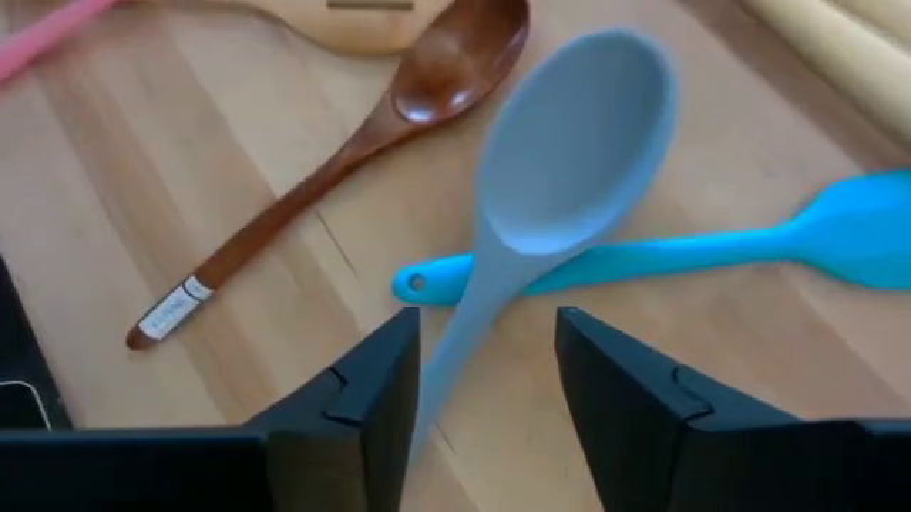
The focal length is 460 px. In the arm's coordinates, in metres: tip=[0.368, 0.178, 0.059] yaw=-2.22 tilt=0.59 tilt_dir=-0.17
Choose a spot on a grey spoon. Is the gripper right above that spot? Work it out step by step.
Grey spoon: pixel (548, 199)
Going straight down, the gripper lands at: (534, 329)
Gap right in the picture ≈ 0.008 m
Gap up in the picture ≈ 0.042 m
Picture right, in the arm's axes = (cos(yaw), sin(yaw)) = (cos(-2.22), sin(-2.22)) = (-0.605, -0.797)
Picture up, in the arm's axes = (-sin(yaw), cos(yaw)) = (0.797, -0.605)
Move = gap right × picture right + gap up × picture up = 0.008 × (-0.605, -0.797) + 0.042 × (0.797, -0.605) = (0.029, -0.032) m
New position = tip + move = (0.368, 0.178) + (0.029, -0.032) = (0.397, 0.146) m
Distance to move = √(0.029² + (-0.032)²) = 0.043 m
Lined up (within 0.02 m)? 0.043 ≥ 0.02, so no
